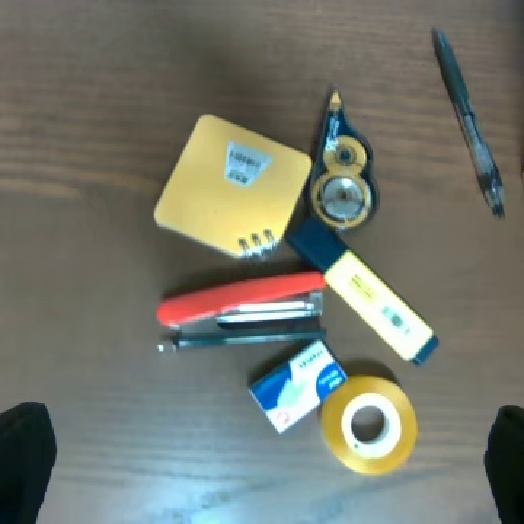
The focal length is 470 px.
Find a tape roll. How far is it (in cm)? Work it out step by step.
Pixel: (377, 456)
Endpoints: (336, 390), (406, 460)
Apparent span = sqrt((406 - 336)^2 + (460 - 390)^2) = 99 px
Physical span ≈ 5.8 cm
Distance from the camera = focal length * physical span / apparent span = 470 * 5.8 / 99 = 27.5 cm
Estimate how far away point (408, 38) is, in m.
0.344
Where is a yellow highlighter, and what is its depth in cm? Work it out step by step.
Pixel: (355, 283)
Endpoints: (301, 228), (429, 355)
Apparent span = sqrt((429 - 301)^2 + (355 - 228)^2) = 180 px
Physical span ≈ 11.2 cm
Distance from the camera = focal length * physical span / apparent span = 470 * 11.2 / 180 = 29.2 cm
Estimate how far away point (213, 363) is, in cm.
29.6
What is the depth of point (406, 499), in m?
0.291
